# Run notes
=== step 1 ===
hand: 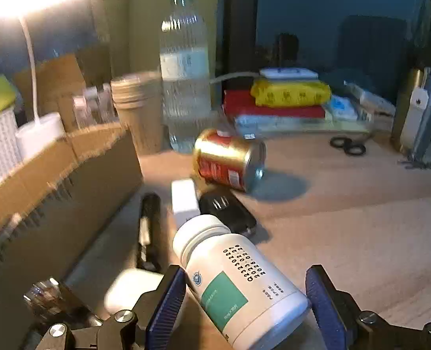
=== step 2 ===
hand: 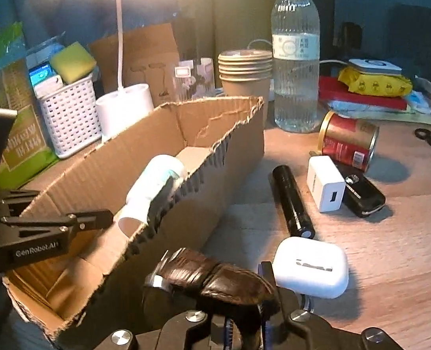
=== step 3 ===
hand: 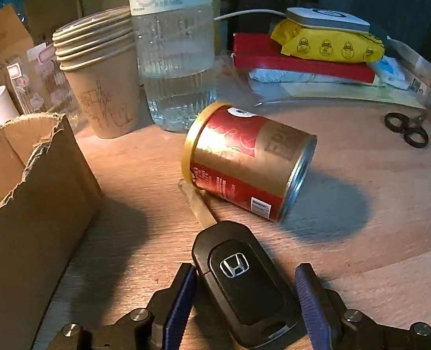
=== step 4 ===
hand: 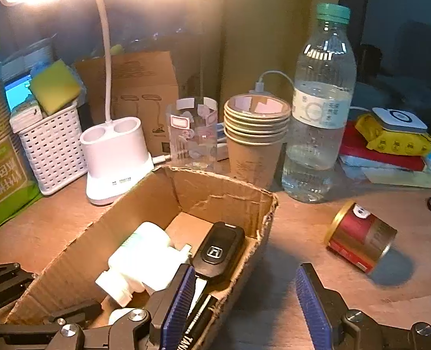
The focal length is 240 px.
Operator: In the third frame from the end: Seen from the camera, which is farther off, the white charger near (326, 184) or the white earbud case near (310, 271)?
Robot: The white charger, it's more distant.
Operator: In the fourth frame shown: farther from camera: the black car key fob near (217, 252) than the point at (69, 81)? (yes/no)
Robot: No
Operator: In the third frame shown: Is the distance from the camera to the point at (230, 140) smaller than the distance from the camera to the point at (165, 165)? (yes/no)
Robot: Yes
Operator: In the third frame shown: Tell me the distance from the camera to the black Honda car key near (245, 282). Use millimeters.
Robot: Estimated at 103mm.
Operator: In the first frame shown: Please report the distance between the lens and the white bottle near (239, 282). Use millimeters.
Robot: 94mm, roughly.
